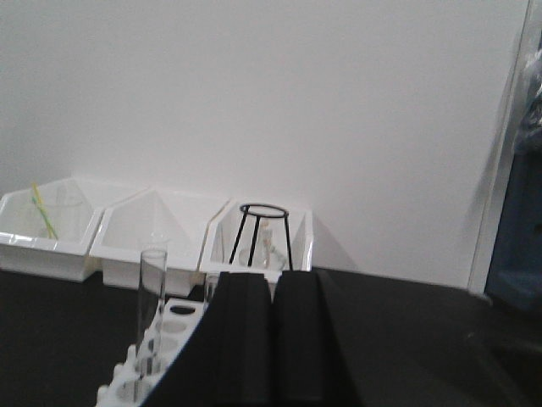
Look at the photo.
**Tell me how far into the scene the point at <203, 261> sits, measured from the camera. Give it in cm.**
From the viewpoint of this photo, the point at <203, 261> is 59.3 cm away.

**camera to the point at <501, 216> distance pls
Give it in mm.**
The distance from the camera to the point at <501, 216> is 762 mm.

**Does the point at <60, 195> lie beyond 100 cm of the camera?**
nope

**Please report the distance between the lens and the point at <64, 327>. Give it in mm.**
The z-distance from the camera to the point at <64, 327> is 508 mm.

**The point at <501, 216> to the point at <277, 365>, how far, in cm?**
Taking depth into account, the point at <501, 216> and the point at <277, 365> are 79.9 cm apart.

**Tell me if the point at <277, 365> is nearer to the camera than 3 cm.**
nope

